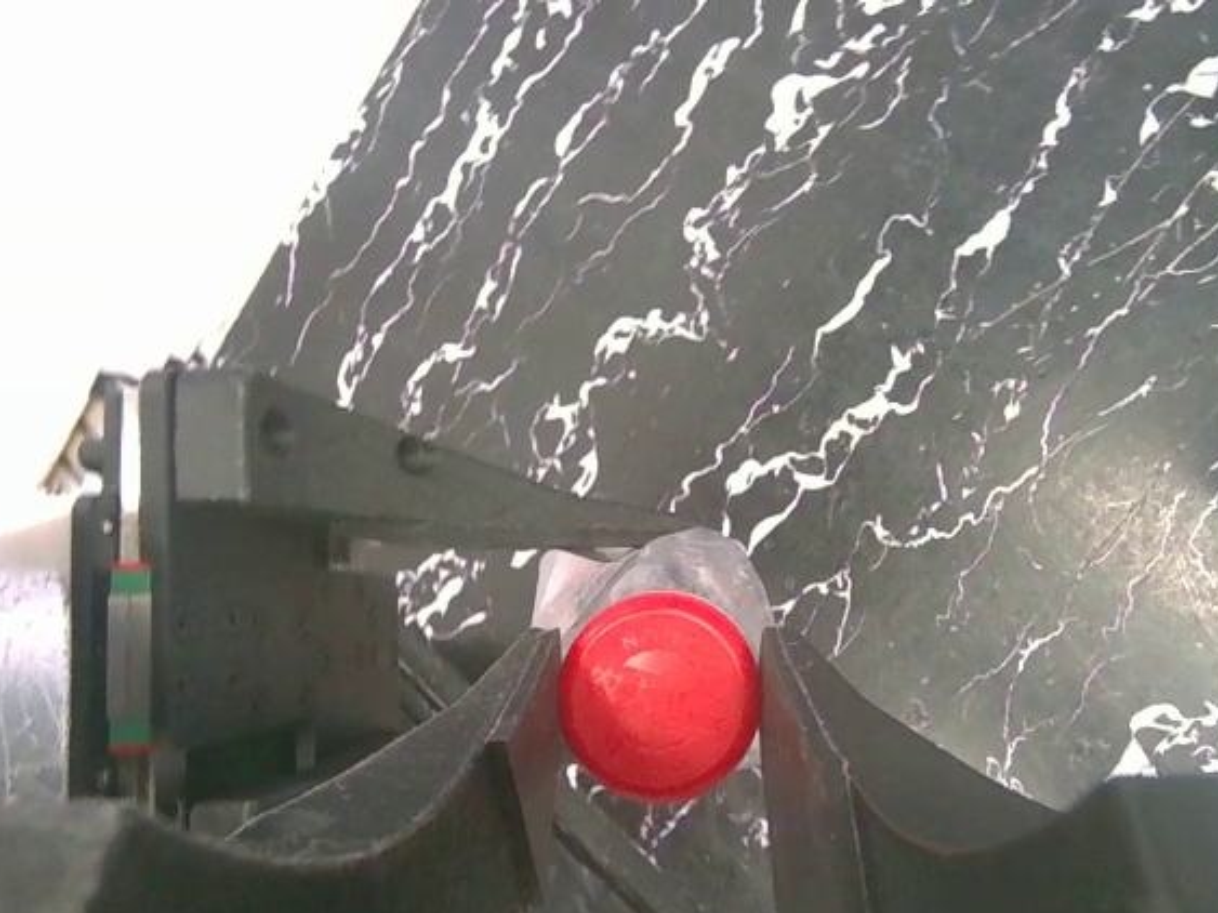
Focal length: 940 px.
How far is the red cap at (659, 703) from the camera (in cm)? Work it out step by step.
Actual size ≈ 3.1 cm
Edge pixels: (659, 591), (659, 799)
Size in pixels = 799 - 591 = 208 px
Distance = focal length × actual size / size in pixels = 940 × 3.1 / 208 = 14.0 cm
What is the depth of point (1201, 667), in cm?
39.2
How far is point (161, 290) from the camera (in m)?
0.641
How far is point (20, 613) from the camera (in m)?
0.097
